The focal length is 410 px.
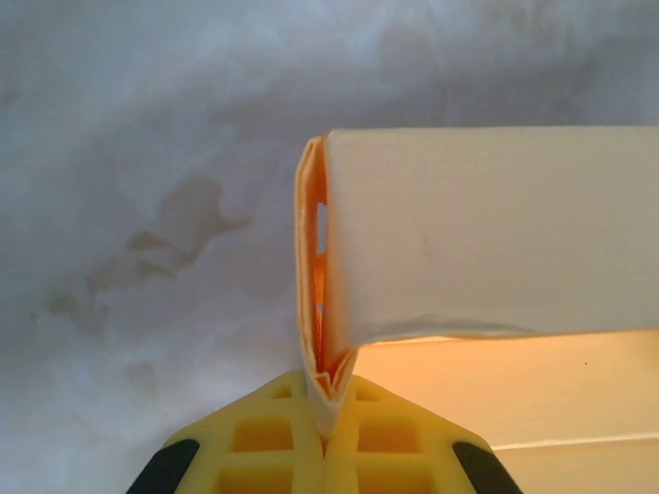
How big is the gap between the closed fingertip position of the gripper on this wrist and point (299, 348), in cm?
6.2

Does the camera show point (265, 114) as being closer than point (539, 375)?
No

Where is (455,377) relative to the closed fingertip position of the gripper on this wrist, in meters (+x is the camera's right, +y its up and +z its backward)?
(0.042, -0.006, -0.035)

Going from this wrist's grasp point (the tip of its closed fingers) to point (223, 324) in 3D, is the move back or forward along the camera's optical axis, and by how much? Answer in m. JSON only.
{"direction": "forward", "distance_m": 0.056}

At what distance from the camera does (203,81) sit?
149mm

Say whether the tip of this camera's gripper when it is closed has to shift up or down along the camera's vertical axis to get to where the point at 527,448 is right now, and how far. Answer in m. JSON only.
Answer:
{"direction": "down", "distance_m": 0.032}

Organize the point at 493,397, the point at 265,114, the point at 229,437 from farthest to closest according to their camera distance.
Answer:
1. the point at 265,114
2. the point at 493,397
3. the point at 229,437

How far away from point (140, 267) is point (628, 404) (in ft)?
0.567

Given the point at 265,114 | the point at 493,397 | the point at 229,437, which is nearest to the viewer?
the point at 229,437

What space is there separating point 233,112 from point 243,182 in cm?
2.6

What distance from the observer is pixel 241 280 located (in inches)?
5.93

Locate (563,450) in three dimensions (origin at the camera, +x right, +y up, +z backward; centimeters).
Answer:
(7.9, -6.6, -13.2)

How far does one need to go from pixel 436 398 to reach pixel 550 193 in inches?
3.54

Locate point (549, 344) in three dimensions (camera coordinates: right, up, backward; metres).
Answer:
(0.077, -0.032, -0.136)

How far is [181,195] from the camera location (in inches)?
5.85

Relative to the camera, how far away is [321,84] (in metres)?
0.153

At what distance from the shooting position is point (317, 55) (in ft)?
0.501

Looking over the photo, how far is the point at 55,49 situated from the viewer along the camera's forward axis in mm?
144

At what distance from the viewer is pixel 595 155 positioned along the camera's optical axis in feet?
0.215

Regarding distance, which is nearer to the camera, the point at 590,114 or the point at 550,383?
the point at 550,383

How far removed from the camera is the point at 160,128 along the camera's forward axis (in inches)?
5.81

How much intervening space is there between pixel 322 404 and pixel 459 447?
24 millimetres

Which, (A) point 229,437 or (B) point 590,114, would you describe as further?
(B) point 590,114

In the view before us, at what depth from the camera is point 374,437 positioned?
7.1cm

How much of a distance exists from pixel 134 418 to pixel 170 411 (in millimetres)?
13

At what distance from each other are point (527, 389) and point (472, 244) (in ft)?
0.322

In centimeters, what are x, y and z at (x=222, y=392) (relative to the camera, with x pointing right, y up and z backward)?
(-3.7, -5.3, -15.0)
